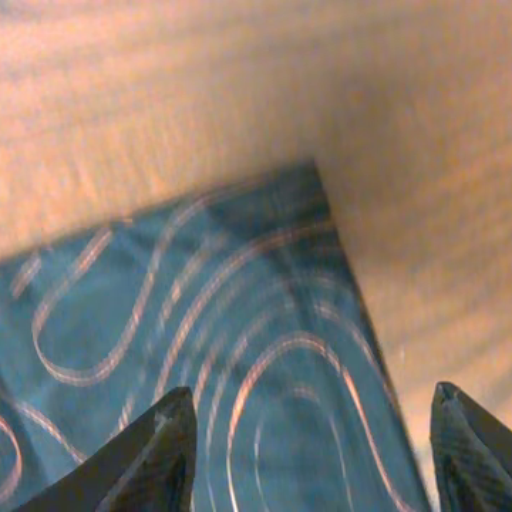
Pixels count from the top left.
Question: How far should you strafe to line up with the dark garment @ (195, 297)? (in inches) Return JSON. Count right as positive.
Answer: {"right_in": -1.8}

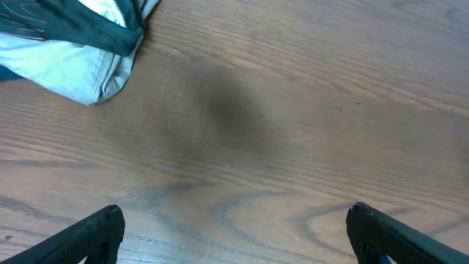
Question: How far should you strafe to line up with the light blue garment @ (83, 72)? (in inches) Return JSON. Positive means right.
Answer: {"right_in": -7.1}

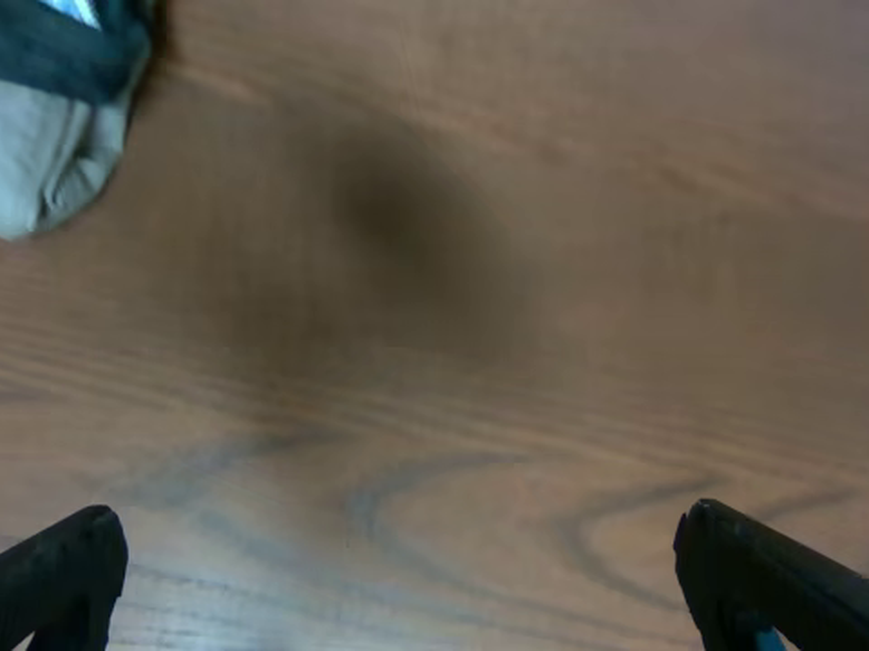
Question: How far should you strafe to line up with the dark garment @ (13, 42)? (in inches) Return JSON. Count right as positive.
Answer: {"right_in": -6.6}

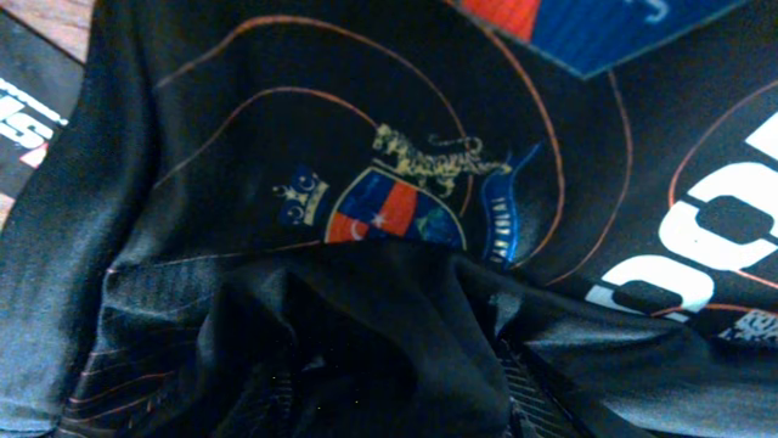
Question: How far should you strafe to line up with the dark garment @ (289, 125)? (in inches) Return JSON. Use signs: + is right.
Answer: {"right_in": -0.7}

